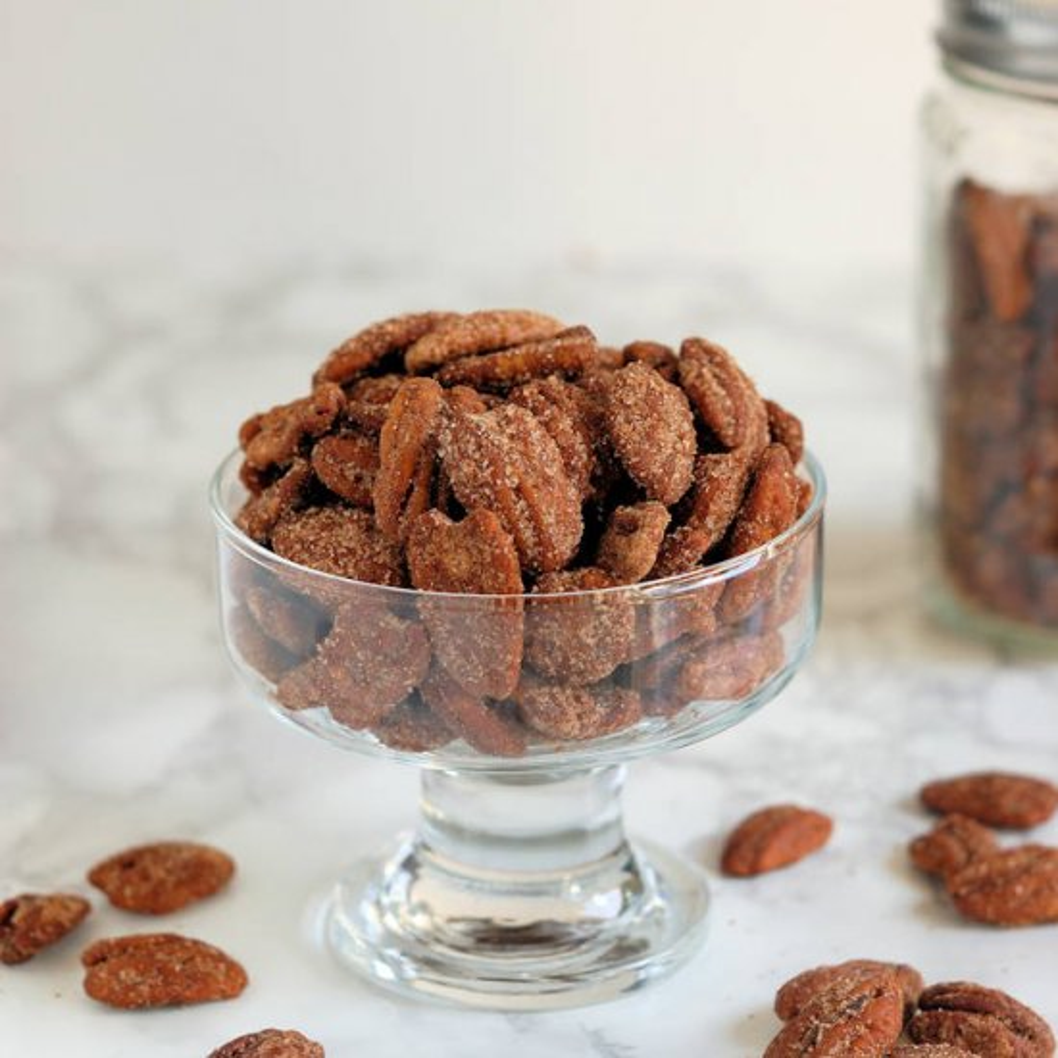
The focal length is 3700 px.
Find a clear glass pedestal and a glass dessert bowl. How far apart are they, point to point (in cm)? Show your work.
Clear glass pedestal: at (520, 897), depth ≈ 65.3 cm
Glass dessert bowl: at (518, 749), depth ≈ 60.8 cm
Difference in the image plane ≈ 2.9 cm
Depth difference = 65.3 − 60.8 = 4.5 cm
Distance = √(difference in the image plane² + depth difference²) = √(2.9² + 4.5²) = 5.4 cm
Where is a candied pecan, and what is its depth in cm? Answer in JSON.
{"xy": [474, 620], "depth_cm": 59.8}
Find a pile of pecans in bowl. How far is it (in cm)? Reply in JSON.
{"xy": [516, 524], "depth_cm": 60.2}
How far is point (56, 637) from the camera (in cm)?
76.8
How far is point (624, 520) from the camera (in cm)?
61.0
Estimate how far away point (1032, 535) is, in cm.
75.3
